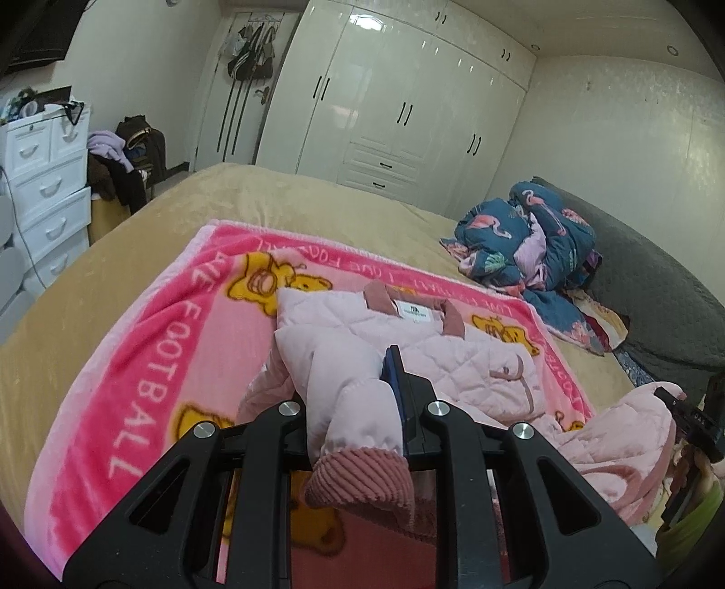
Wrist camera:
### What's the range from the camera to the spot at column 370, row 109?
Around 2149 mm.

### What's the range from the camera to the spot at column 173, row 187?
Around 837 mm.

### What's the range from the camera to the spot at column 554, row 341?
Around 755 mm.

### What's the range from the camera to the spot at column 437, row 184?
Around 2651 mm.

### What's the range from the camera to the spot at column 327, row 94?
Around 2014 mm.

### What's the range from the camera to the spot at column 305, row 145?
Around 2258 mm.

